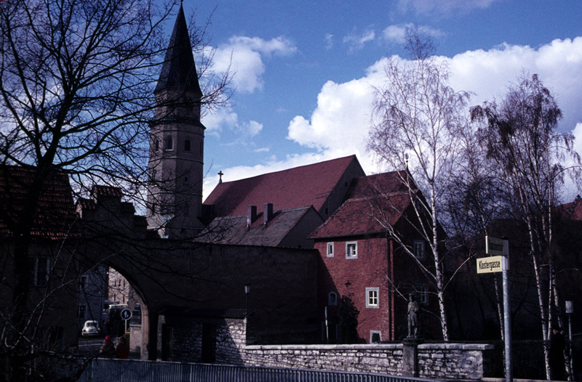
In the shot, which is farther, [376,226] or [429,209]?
[376,226]

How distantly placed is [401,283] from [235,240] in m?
14.3

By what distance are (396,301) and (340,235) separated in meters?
5.00

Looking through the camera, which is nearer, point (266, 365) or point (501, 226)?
point (266, 365)

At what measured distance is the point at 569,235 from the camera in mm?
20062

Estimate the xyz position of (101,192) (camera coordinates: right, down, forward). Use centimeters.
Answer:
(-349, 2, 951)

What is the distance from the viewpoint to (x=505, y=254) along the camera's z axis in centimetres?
722

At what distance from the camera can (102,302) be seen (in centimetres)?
4175

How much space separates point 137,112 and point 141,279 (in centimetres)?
1420

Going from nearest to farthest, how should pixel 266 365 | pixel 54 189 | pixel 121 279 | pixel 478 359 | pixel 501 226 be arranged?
pixel 54 189 < pixel 478 359 < pixel 266 365 < pixel 501 226 < pixel 121 279

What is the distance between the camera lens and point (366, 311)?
2783 centimetres

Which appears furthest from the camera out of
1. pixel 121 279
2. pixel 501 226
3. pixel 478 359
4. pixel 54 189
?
pixel 121 279

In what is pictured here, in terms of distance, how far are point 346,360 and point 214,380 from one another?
384 centimetres

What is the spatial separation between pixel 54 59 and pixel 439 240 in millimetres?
21527

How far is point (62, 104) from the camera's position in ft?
28.9

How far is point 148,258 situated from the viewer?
969 cm

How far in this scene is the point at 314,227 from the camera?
3484 centimetres

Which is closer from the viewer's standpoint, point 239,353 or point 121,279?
point 239,353

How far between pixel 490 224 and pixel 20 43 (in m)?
17.4

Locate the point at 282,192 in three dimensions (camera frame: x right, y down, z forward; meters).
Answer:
(-0.71, 0.09, 43.53)

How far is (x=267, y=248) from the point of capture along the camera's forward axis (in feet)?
92.4

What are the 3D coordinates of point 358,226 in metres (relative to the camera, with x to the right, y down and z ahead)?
(3.80, 2.03, 29.14)

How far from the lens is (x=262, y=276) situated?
2773 centimetres
